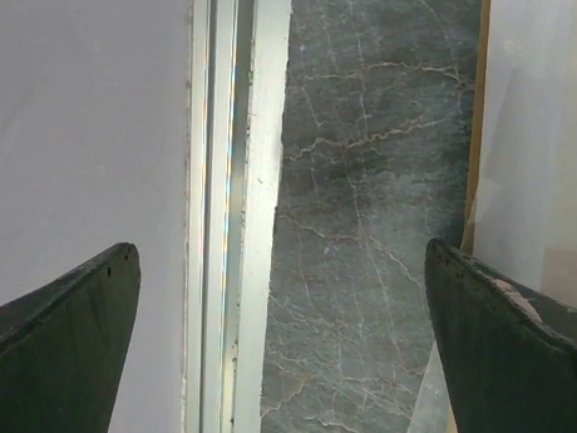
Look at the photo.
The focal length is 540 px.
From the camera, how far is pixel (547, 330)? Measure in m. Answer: 0.088 m
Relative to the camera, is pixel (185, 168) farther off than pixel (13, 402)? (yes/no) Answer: yes
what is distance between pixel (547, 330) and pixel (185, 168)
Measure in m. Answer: 0.207 m
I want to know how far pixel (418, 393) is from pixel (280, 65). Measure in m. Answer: 0.110 m
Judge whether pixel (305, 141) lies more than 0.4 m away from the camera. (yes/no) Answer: no
